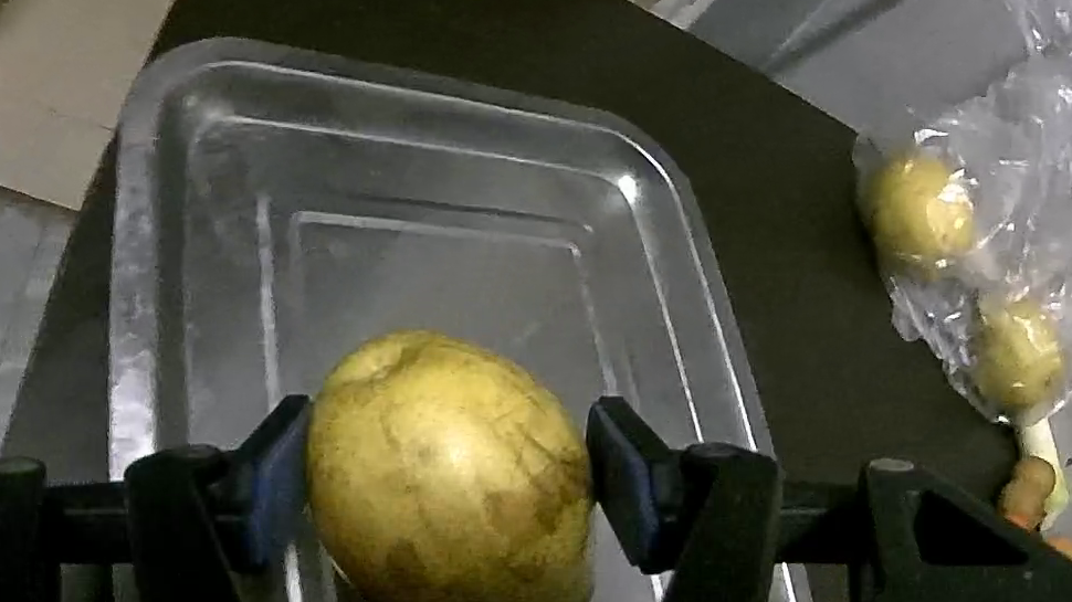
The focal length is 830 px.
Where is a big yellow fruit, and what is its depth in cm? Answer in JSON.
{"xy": [443, 467], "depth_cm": 12.4}
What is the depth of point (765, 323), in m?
0.319
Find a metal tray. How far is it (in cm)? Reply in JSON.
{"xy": [302, 203], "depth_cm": 24.3}
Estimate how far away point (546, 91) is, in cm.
33.0
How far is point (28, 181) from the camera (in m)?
0.975
